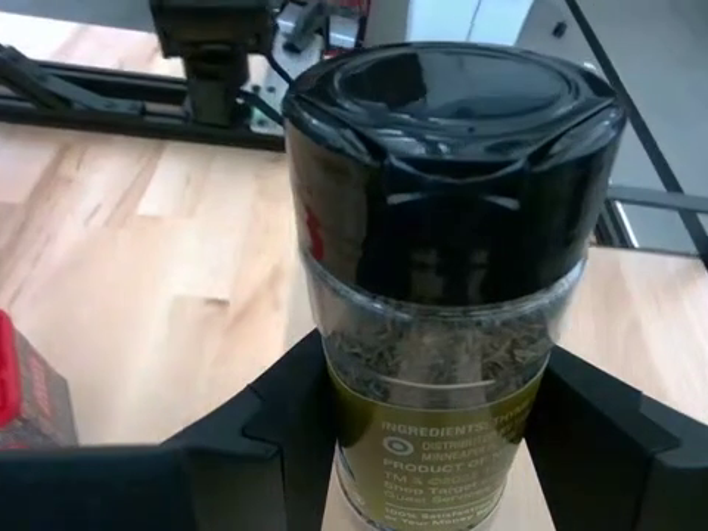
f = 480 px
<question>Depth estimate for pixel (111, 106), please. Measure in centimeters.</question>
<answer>44.4</answer>
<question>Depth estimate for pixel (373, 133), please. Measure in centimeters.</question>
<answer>5.2</answer>
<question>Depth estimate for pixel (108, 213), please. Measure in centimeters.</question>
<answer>40.0</answer>
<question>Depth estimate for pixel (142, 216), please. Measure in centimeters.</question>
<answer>40.1</answer>
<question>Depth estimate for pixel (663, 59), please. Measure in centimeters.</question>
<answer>228.6</answer>
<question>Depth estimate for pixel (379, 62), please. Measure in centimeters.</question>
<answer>6.9</answer>
